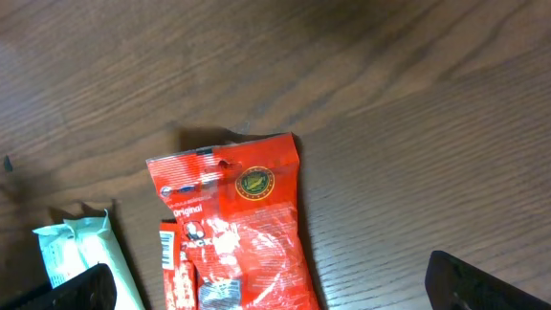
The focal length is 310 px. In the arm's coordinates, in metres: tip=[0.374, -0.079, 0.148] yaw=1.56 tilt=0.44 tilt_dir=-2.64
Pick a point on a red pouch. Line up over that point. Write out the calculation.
Red pouch: at (179, 268)
Going straight down, the gripper lands at: (308, 205)
Offset right in the picture ≈ -0.110 m
Offset up in the picture ≈ -0.058 m
Picture right, in the arm's axes = (cos(yaw), sin(yaw)) = (cos(1.56), sin(1.56)) = (0.011, 1.000)
Picture up, in the arm's axes = (-sin(yaw), cos(yaw)) = (-1.000, 0.011)
Move = offset right × picture right + offset up × picture up = -0.110 × (0.011, 1.000) + (-0.058) × (-1.000, 0.011) = (0.057, -0.111) m
Goal = tip + move = (0.374, -0.079) + (0.057, -0.111) = (0.431, -0.190) m
Distance to move = √(0.057² + (-0.111)²) = 0.125 m
Lined up before the move (within 0.02 m)? 0.125 ≥ 0.02, so no
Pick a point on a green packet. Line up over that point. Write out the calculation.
Green packet: at (78, 243)
Going straight down, the gripper lands at: (308, 205)
Offset right in the picture ≈ -0.200 m
Offset up in the picture ≈ -0.038 m
Picture right, in the arm's axes = (cos(yaw), sin(yaw)) = (cos(1.56), sin(1.56)) = (0.011, 1.000)
Picture up, in the arm's axes = (-sin(yaw), cos(yaw)) = (-1.000, 0.011)
Move = offset right × picture right + offset up × picture up = -0.200 × (0.011, 1.000) + (-0.038) × (-1.000, 0.011) = (0.036, -0.200) m
Goal = tip + move = (0.374, -0.079) + (0.036, -0.200) = (0.410, -0.279) m
Distance to move = √(0.036² + (-0.200)²) = 0.203 m
Lined up before the move (within 0.02 m)? 0.203 ≥ 0.02, so no
